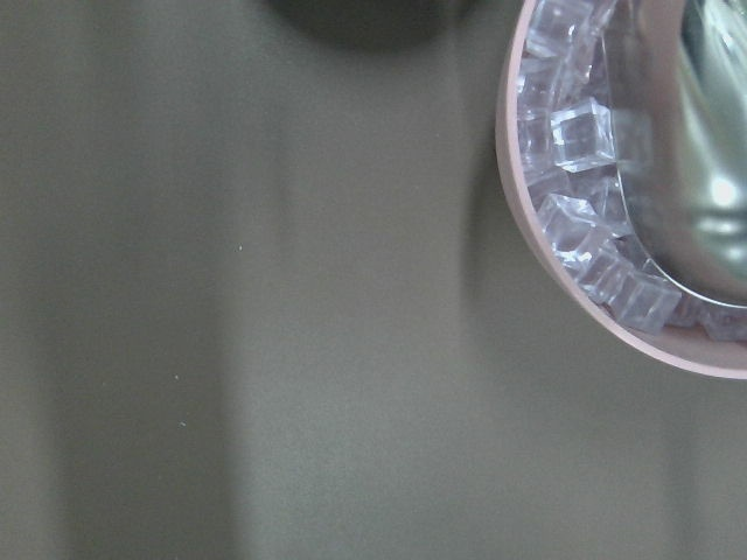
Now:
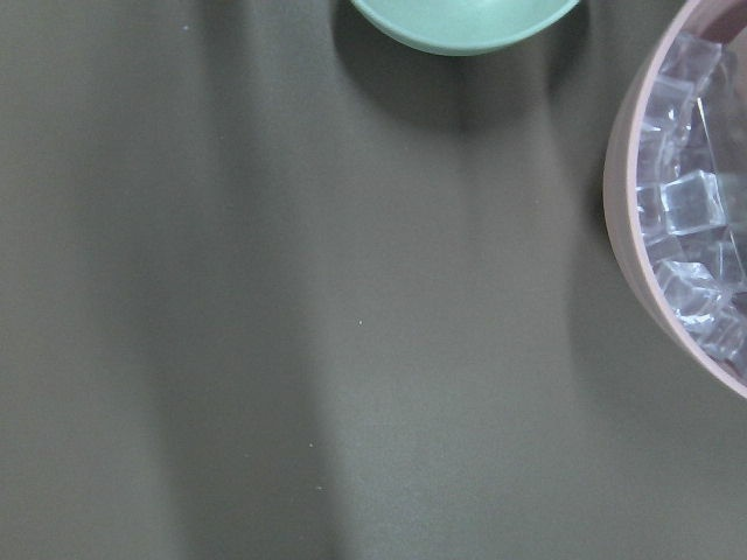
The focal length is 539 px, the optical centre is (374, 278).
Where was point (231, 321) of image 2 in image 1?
[98, 232]
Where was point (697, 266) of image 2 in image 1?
[583, 203]
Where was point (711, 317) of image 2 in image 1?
[590, 255]
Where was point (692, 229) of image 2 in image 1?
[582, 165]
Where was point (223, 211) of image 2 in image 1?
[96, 109]
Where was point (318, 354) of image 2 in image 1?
[193, 276]
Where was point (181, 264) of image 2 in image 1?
[44, 163]
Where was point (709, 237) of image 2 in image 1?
[597, 175]
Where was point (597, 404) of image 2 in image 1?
[482, 351]
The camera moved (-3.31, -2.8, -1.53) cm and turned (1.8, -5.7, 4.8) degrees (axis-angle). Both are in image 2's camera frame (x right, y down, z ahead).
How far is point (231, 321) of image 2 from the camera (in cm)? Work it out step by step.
Match in image 1: (98, 232)
Lens distortion: small
Corrected for the turn = (98, 232) rotated by (-1.8, 5.7, -4.8) degrees = (161, 271)
Parallax in x = 161 - 231 = -70 px
Pixels from centre = 161 - 374 = -213 px
Depth = (focal length * move right - pixels from centre * move ahead) / parallax = (539 * (-3.31) - (-213) * (-1.53)) / (-70) = (-1784.09 - 325.89) / (-70) = -2109.98 / (-70) = 30.1 cm
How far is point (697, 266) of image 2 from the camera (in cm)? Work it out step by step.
Match in image 1: (583, 203)
Lens distortion: small
Corrected for the turn = (583, 203) rotated by (-1.8, 5.7, -4.8) degrees = (639, 197)
Parallax in y = 197 - 266 = -69 px
Pixels from centre = 197 - 278 = -81 px
Depth = (focal length * move down - pixels from centre * move ahead) / parallax = (539 * (-2.8) - (-81) * (-1.53)) / (-69) = (-1509.2 - 123.93) / (-69) = -1633.13 / (-69) = 23.7 cm
